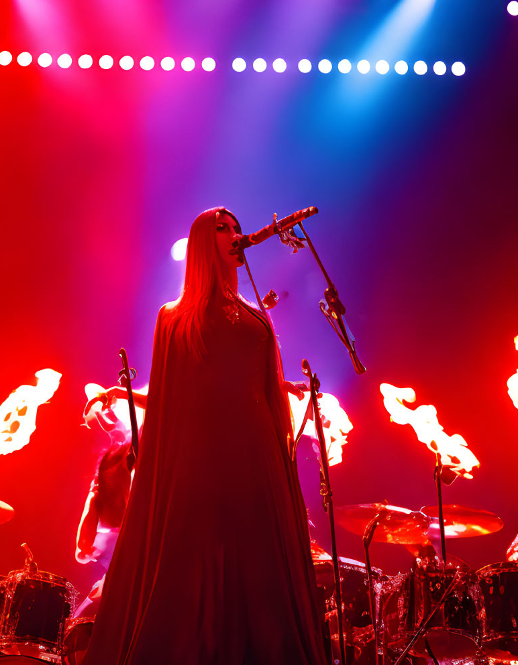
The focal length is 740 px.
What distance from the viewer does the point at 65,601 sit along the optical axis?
4.96 metres

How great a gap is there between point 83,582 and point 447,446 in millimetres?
3539

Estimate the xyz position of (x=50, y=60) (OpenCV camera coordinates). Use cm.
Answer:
(-216, -283, 768)

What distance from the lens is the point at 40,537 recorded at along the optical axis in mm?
6923

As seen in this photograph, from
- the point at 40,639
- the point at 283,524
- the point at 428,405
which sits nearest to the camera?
the point at 283,524

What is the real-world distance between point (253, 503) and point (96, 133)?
5717 millimetres

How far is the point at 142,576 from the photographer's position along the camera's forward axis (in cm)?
290

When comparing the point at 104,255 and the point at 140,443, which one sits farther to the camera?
the point at 104,255

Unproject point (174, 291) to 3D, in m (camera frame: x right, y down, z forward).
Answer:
(-0.83, -0.42, 7.43)

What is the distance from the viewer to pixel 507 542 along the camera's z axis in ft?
23.3

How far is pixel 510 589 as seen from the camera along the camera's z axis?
436 centimetres

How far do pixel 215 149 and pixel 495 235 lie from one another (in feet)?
10.2

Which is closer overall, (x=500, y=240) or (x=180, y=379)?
(x=180, y=379)

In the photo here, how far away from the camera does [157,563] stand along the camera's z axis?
284cm

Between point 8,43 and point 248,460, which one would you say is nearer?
point 248,460

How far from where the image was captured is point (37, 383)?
279 inches

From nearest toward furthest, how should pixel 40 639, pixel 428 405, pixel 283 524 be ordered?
pixel 283 524 → pixel 40 639 → pixel 428 405

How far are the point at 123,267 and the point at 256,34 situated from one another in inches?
114

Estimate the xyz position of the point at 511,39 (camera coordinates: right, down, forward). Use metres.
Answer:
(2.78, -3.23, 7.88)

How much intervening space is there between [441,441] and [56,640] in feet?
12.2

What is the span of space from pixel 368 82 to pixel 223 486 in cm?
605

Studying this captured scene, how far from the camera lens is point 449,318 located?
7.54m

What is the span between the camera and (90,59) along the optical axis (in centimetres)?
769
